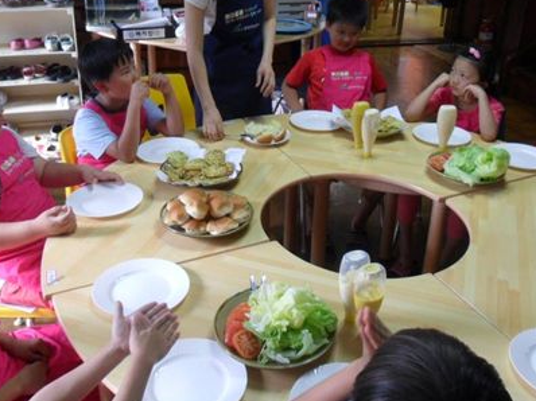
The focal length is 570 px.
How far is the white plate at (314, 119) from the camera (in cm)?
243.0
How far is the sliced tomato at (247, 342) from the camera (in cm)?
116.7
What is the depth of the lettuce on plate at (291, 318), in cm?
117.6
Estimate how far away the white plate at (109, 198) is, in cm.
174.6
